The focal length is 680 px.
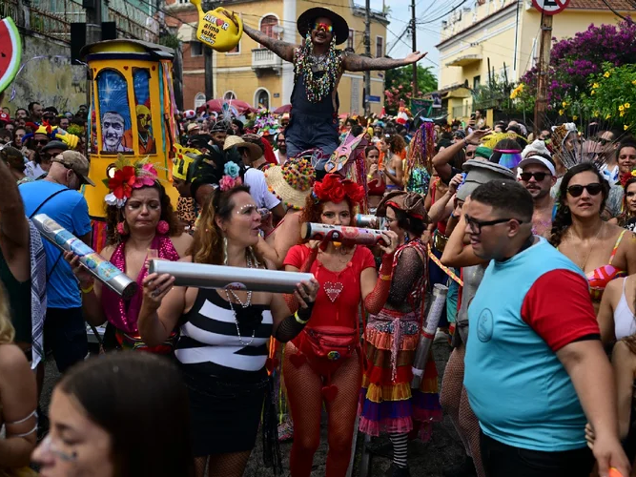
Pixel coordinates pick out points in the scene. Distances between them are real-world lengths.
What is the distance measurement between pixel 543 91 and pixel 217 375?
27.4 feet

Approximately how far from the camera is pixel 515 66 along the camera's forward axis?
36490mm

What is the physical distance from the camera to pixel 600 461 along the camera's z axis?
2444mm

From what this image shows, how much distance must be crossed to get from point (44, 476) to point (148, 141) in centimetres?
610

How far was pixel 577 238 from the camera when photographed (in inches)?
159

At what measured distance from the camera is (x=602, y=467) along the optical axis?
8.03 feet

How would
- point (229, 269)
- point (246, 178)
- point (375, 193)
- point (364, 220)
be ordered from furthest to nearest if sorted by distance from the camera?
point (375, 193) > point (246, 178) > point (364, 220) > point (229, 269)

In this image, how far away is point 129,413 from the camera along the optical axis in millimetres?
1606

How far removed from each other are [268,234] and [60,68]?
61.8ft

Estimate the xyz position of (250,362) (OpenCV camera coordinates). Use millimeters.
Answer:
(-348, 640, 3494)

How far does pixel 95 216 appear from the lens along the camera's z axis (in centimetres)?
686

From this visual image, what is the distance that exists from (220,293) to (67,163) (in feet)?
10.00

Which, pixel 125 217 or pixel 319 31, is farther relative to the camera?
pixel 319 31

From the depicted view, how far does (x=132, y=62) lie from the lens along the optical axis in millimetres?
7233

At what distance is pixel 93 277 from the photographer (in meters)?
3.55

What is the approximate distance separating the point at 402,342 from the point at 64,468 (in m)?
3.26

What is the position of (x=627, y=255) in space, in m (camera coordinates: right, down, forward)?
(1.74, 0.09, 3.83)

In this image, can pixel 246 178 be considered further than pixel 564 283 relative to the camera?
Yes

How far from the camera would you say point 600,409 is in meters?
2.52

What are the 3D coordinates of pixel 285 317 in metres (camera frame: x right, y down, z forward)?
(-0.18, 0.43, 3.69)

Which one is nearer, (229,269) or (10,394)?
(10,394)

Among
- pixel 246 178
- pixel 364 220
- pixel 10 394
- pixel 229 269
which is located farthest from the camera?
pixel 246 178

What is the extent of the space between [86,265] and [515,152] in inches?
151
